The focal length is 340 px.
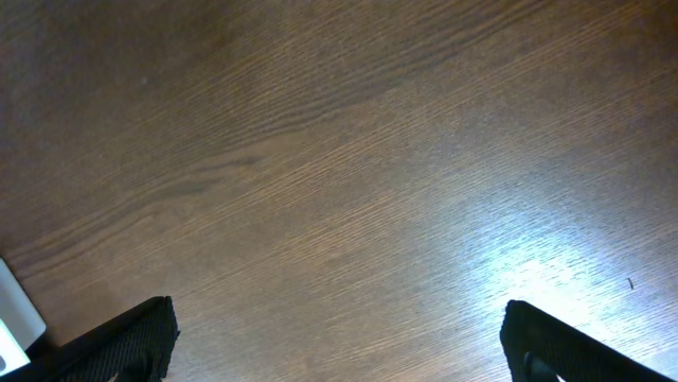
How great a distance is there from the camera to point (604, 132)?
254 mm

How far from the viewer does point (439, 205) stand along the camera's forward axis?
27.2cm

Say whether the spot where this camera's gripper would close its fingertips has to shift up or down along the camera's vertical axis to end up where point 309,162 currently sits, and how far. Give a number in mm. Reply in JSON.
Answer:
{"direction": "up", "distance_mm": 56}

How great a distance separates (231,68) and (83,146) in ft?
0.469

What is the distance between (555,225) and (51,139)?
41.6 centimetres

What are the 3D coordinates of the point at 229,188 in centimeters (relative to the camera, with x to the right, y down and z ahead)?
(-8.7, -0.1, 28.0)

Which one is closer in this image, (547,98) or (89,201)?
(547,98)

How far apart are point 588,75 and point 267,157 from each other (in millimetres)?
246

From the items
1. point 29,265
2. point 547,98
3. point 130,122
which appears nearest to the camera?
point 547,98

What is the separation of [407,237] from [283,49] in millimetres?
175

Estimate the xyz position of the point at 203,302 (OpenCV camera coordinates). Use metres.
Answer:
(-0.116, 0.099, 0.301)

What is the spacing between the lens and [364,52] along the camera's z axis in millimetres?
254

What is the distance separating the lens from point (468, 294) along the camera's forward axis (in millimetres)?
284

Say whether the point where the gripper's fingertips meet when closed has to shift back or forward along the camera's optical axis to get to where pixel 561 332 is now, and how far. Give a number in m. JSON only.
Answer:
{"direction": "back", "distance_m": 0.023}

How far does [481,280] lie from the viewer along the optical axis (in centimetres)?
28.2

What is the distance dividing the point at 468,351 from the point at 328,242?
154mm

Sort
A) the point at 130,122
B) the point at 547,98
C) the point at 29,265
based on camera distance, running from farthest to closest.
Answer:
the point at 29,265, the point at 130,122, the point at 547,98

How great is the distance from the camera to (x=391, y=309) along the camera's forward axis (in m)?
0.291

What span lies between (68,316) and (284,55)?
304 millimetres

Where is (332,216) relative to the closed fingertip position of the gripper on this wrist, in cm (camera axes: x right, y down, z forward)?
(-0.3, -1.3, 18.4)

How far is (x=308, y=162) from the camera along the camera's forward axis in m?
0.272

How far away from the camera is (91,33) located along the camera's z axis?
0.265 m

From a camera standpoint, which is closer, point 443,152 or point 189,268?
point 443,152

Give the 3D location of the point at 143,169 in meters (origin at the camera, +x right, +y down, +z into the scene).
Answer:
(-0.159, -0.017, 0.282)

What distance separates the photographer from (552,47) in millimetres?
246

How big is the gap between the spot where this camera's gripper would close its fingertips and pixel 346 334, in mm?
223

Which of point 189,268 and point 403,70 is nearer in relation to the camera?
point 403,70
